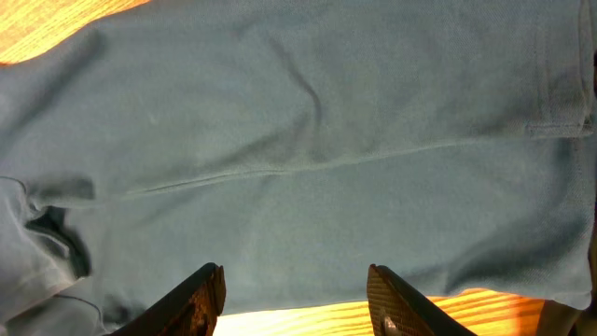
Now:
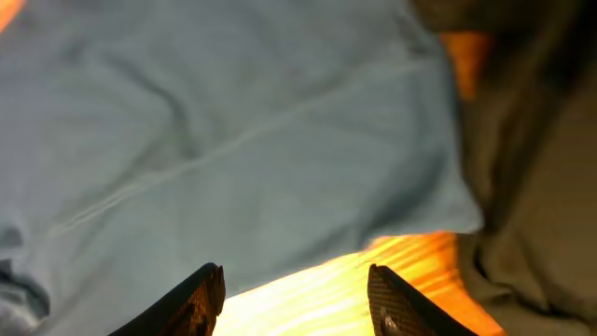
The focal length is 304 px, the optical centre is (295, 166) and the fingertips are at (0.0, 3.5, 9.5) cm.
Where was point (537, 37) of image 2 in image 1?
out of view
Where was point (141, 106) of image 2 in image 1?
[282, 97]
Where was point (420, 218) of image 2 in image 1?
[532, 281]
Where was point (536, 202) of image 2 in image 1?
out of view
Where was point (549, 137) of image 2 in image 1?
out of view
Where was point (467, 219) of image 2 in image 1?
[584, 296]
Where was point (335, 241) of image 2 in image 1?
[423, 278]
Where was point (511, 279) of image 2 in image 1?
out of view
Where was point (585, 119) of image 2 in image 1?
out of view
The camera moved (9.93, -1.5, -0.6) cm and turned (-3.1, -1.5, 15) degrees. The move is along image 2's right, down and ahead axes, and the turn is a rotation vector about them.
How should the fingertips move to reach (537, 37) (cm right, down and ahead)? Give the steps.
Match in image 1: out of view, so can't triangulate
Estimated depth ≈ 17.4 cm
Right of the camera ≈ 14.1 cm
Down from the camera ≈ -7.5 cm
Offset = (right, down, depth) − fingertips = (14.1, -7.5, 17.4) − (0.0, 3.5, 9.5) = (14.1, -11.0, 7.9) cm
Between the fingers? no
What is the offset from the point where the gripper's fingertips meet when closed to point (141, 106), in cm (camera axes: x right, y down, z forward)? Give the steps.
Match in image 1: (282, 97)
Lens distortion: small
Without the rotation = (282, 97) rotated by (3.1, 1.5, -15) degrees = (270, 85)
Disparity in x = 270 − 141 = 129 px
Pixels from centre = 270 − 295 = -25 px
Depth = (focal length × move right − pixels from centre × move ahead) / disparity = (304 × 9.93 − (-25) × (-0.6)) / 129 = (3018.72 − 15) / 129 = 3003.72 / 129 = 23.3 cm
Right of the camera = (x − centre x) × depth / focal length = (141 − 295) × 23.3 / 304 = -11.8 cm
Down from the camera = (y − centre y) × depth / focal length = (106 − 166) × 23.3 / 304 = -4.6 cm
Offset = (right, down, depth) − fingertips = (-11.8, -4.6, 23.3) − (0.0, 3.5, 9.5) = (-11.8, -8.1, 13.8) cm
Between the fingers? no
